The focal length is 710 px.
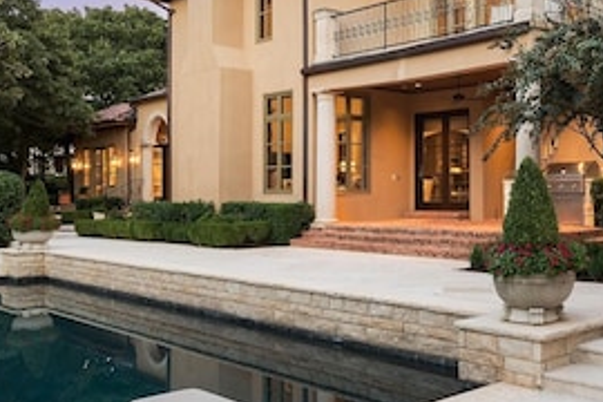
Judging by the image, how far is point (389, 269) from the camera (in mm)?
10672

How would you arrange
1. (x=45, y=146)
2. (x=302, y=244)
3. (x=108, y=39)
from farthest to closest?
(x=108, y=39)
(x=45, y=146)
(x=302, y=244)

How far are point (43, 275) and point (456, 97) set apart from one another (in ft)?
30.4

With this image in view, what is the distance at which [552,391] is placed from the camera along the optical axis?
523 cm

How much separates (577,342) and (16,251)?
38.4 ft

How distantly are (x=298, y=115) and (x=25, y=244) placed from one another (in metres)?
6.07

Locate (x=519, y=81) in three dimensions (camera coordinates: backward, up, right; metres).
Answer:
(-8.57, 1.52, 2.76)

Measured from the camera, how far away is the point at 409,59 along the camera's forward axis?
44.9ft

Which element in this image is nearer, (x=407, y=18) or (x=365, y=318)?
(x=365, y=318)

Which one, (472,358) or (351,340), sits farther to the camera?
(351,340)

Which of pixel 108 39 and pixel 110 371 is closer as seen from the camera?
pixel 110 371

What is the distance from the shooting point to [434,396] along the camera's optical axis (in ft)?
20.8

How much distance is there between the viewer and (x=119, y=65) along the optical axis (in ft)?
107

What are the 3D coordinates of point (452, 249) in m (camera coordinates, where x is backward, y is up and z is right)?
(-12.04, -0.83, 2.64)

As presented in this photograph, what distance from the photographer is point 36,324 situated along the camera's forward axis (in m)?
10.9

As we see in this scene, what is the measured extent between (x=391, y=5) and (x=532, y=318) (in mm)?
11877

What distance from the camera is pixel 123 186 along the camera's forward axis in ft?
92.2

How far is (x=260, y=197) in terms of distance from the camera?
17630 millimetres

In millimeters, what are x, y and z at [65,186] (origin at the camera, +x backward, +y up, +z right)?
(-31414, 647, -9389)

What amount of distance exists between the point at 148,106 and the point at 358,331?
758 inches

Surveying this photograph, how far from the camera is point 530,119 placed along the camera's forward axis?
8.69 meters

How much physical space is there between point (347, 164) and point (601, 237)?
6478 millimetres

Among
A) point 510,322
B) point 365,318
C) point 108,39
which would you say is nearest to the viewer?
point 510,322
